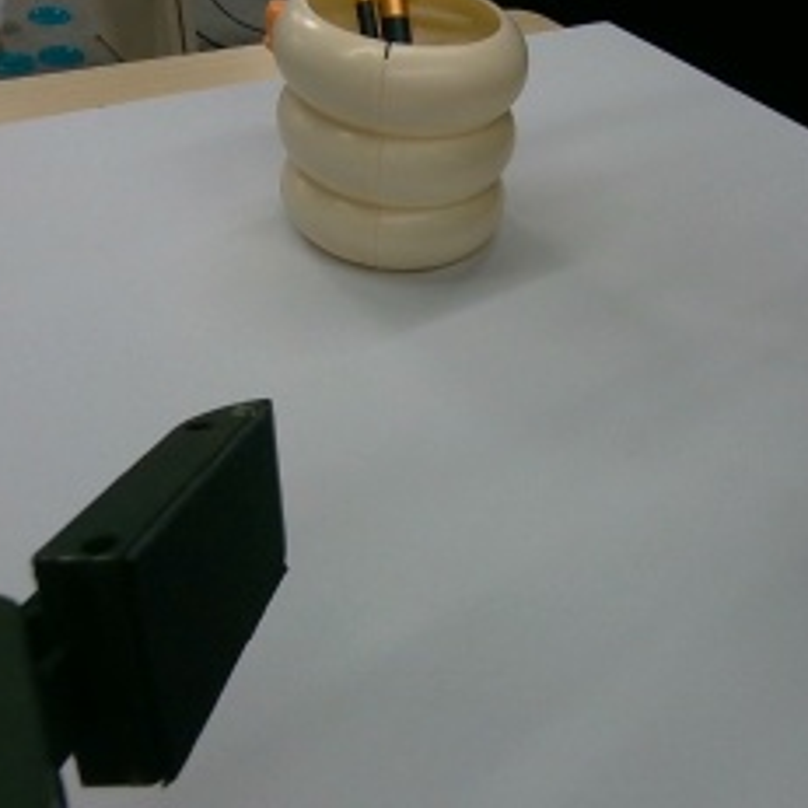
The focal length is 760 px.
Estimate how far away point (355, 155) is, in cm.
30.0
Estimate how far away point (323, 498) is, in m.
0.25
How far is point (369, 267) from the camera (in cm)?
34.4
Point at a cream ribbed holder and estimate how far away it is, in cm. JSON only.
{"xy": [393, 110], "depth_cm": 28.4}
